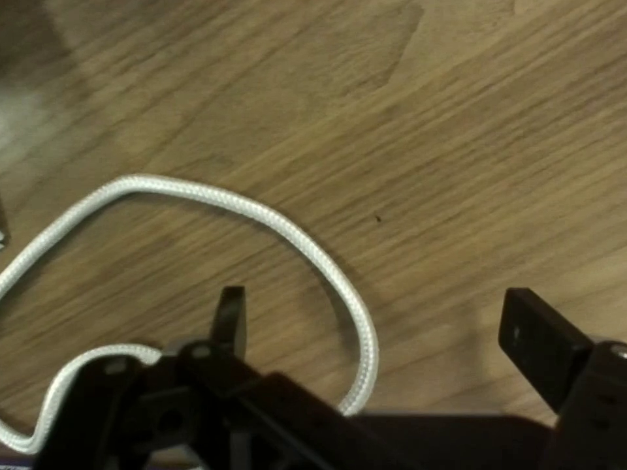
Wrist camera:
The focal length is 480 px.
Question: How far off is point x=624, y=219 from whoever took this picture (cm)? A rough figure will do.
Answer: 18 cm

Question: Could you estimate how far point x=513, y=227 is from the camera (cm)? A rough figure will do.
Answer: 18 cm

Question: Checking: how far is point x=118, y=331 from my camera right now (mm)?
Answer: 192 mm

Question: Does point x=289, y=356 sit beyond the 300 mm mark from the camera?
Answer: no

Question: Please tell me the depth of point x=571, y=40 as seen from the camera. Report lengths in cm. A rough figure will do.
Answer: 17 cm

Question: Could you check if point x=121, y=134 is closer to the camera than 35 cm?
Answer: yes

